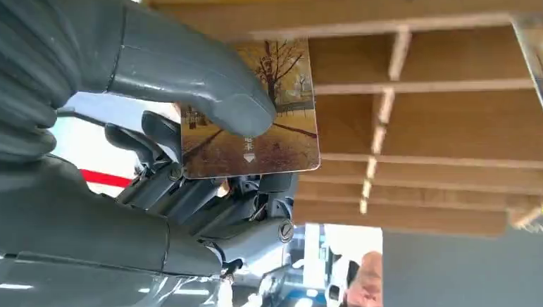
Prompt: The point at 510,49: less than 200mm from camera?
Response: Yes.

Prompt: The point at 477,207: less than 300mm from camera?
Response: Yes.

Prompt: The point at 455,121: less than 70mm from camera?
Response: No.

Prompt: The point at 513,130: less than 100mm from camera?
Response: No.

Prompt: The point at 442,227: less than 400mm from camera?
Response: Yes.

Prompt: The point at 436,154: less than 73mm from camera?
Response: No.

